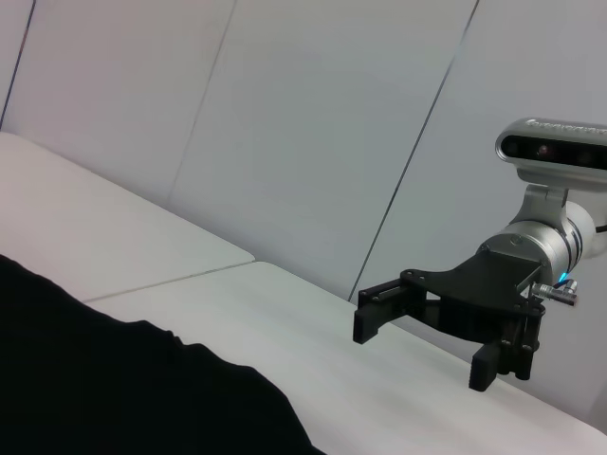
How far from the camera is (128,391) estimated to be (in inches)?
18.11

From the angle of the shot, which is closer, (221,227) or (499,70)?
(499,70)

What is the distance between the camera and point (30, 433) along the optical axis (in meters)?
0.381

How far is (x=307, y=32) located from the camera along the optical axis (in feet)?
3.071

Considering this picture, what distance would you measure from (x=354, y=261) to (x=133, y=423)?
22.48 inches

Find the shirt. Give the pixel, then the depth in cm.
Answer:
[115, 389], 45.8 cm

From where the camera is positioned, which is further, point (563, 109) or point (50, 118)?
point (50, 118)

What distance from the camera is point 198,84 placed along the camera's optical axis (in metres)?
1.003

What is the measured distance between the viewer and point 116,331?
538 mm

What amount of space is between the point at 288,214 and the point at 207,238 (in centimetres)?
14.2

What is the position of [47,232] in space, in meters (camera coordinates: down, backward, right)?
(0.002, -0.723, -0.309)

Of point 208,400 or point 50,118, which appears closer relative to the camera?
point 208,400

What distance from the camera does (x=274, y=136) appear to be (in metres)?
0.970

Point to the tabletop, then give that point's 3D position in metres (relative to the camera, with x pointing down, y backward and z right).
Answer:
(171,276), at (0.058, -0.745, -0.162)

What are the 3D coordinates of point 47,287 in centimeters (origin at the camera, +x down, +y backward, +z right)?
(5.6, -57.6, -24.6)

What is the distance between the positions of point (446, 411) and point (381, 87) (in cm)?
49.5

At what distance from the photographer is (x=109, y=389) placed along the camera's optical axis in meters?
0.455

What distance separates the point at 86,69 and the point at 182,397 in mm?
787

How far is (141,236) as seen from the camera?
33.26 inches
